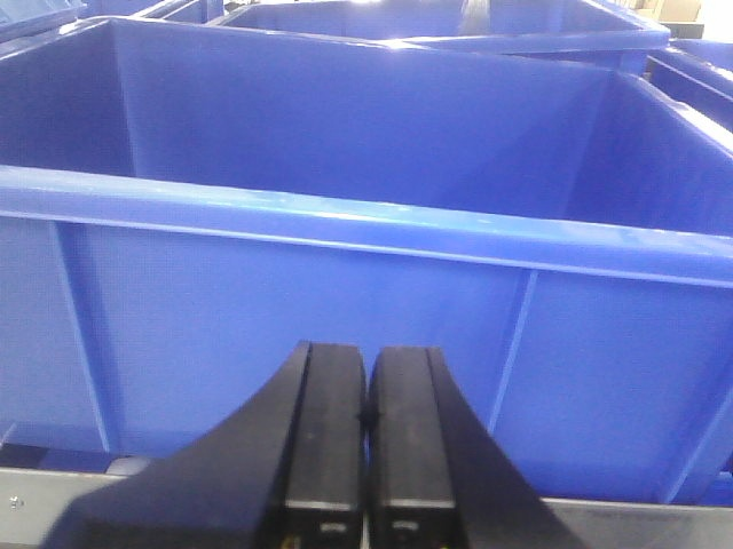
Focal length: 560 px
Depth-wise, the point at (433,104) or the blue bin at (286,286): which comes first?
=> The blue bin at (286,286), it seems.
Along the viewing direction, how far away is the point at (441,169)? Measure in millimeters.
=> It's 546 mm away.
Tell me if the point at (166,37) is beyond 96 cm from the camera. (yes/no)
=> no
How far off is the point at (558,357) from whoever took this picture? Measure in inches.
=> I'd say 10.1 in.
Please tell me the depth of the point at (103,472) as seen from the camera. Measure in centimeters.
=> Depth: 30.9 cm.
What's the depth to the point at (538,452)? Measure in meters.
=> I'd say 0.296 m.
